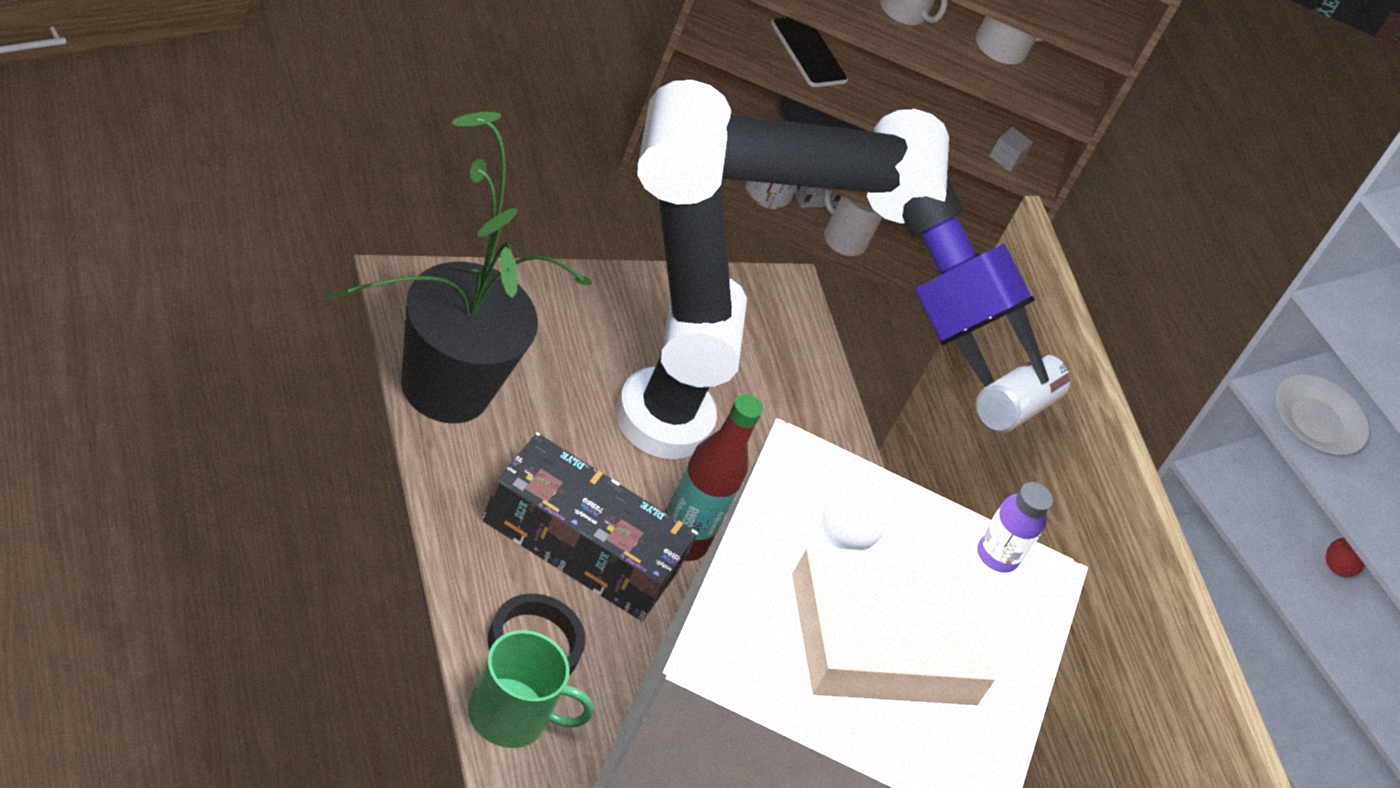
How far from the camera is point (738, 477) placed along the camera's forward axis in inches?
102.21

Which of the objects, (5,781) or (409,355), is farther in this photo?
(5,781)

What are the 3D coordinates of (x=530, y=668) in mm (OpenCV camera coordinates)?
(-169, 273, 2504)

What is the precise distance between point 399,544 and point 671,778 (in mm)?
1602

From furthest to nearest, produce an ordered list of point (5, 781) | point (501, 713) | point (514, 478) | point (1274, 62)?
point (1274, 62) > point (5, 781) > point (514, 478) > point (501, 713)

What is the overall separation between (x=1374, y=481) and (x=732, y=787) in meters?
1.930

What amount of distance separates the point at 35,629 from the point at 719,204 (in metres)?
1.371

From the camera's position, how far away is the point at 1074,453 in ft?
9.677

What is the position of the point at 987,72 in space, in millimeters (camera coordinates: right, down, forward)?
(463, -517, 4050)

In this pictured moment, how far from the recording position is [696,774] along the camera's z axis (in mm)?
2134

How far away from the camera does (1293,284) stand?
12.055 ft

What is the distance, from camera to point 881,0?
13.379 feet

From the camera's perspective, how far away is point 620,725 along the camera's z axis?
8.311 ft

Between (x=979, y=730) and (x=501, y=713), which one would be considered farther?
(x=501, y=713)

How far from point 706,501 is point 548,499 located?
16.4cm

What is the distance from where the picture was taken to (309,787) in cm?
339.1

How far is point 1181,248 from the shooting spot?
465.8 centimetres
